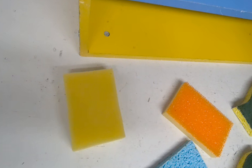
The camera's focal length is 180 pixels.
### What depth would a depth sensor at the camera report for the yellow block sponge at (x=93, y=109)?
A. 86.4 centimetres
B. 37.8 centimetres
C. 25.0 centimetres
D. 57.2 centimetres
C.

### Tell me the width of the yellow block sponge at (x=93, y=109) in the real world.
A. 3.6 centimetres
B. 6.8 centimetres
B.

### How much does the yellow block sponge at (x=93, y=109) measure along its longest side?
A. 9.7 centimetres
B. 17.2 centimetres
C. 30.3 centimetres
D. 53.4 centimetres
A.

